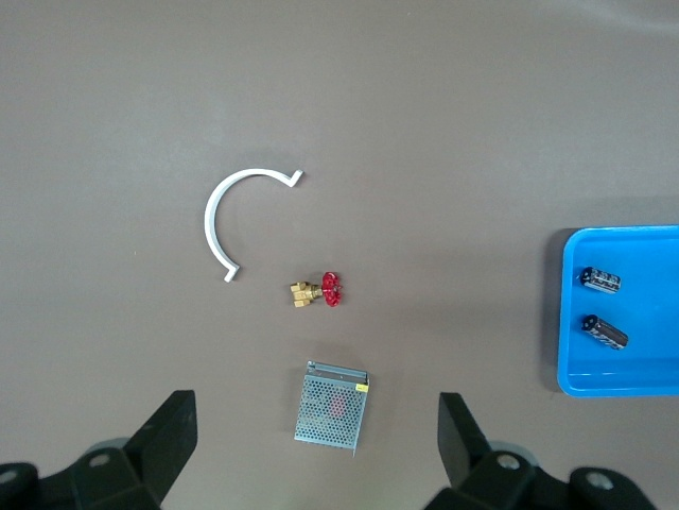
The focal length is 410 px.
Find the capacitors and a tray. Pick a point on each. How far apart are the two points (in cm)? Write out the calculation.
Capacitors: pixel (601, 278), depth ≈ 61.1 cm
Tray: pixel (654, 243), depth ≈ 62.8 cm
Gap in the image plane ≈ 10.7 cm
Depth gap = 62.8 - 61.1 = 1.7 cm
Total distance = √(gap in the image plane² + depth gap²) = √(10.7² + 1.7²) = 10.8 cm
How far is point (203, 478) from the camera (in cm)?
69.2
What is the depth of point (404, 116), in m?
0.607
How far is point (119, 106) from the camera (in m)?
0.608
